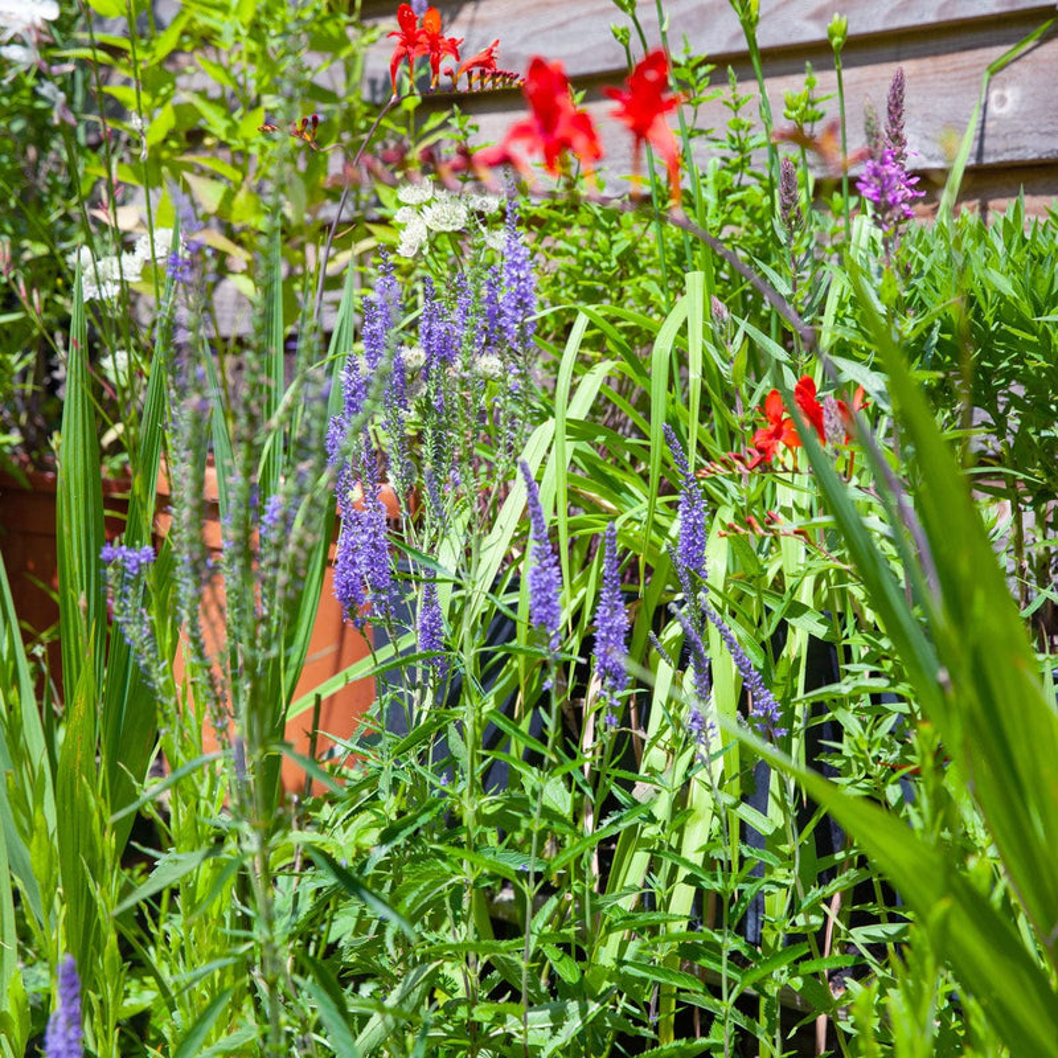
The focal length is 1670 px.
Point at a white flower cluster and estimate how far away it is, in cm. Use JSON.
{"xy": [435, 213], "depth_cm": 119.1}
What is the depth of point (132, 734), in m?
1.085
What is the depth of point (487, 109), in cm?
177.3
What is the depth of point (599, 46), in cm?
167.1
